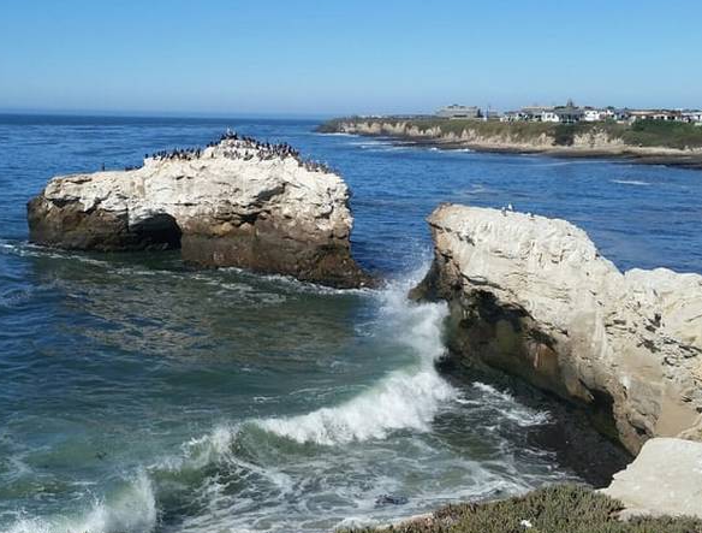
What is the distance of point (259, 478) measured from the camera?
16.8 m

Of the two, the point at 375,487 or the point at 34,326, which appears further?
the point at 34,326

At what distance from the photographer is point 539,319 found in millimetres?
21112

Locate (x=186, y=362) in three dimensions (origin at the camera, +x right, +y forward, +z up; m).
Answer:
(-4.91, 23.91, -2.88)

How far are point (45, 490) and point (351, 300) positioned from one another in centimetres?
1754

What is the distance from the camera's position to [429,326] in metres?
27.2

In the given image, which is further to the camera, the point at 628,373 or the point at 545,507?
the point at 628,373

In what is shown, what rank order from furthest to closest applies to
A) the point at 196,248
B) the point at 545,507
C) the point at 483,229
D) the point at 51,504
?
the point at 196,248 > the point at 483,229 > the point at 51,504 > the point at 545,507

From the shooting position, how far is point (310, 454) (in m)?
18.0

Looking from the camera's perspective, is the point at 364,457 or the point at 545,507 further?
the point at 364,457

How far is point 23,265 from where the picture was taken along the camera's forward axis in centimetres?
3631

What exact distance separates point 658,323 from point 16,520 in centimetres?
1322

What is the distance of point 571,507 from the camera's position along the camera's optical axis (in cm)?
1146

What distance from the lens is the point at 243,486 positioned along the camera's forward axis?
16467 mm

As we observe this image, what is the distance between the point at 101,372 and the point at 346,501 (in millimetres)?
10240

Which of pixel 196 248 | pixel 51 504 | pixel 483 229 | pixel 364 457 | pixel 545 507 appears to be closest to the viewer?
pixel 545 507

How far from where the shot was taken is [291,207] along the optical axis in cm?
3532

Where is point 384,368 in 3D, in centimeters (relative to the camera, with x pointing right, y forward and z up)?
(99, 2352, -306)

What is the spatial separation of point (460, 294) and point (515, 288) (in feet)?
11.2

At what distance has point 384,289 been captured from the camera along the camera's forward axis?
33.7m

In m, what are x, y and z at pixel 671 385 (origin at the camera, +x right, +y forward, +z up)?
(6.75, 16.23, -2.51)

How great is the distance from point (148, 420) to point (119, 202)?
2120 cm

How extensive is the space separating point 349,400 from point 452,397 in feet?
10.2
